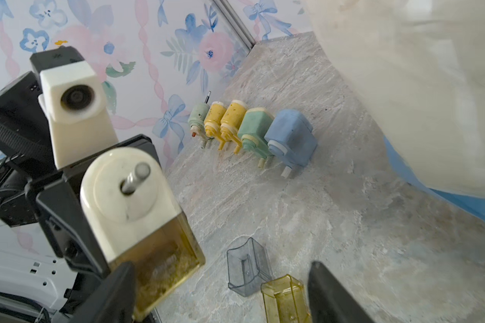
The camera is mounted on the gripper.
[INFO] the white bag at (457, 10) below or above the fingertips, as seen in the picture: above
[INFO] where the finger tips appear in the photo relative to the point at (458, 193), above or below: below
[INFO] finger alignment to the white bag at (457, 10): 97mm right and 81mm up
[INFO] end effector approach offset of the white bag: 56mm
